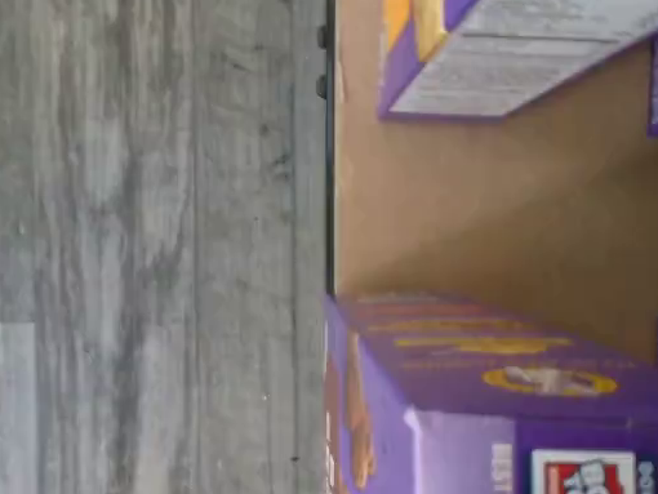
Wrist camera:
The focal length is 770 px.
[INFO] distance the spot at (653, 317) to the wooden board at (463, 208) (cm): 8.6
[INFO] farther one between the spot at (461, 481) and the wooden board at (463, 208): wooden board at (463, 208)
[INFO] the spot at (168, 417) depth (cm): 36.9
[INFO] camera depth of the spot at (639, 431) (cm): 10.7
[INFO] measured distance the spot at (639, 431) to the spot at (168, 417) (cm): 29.3
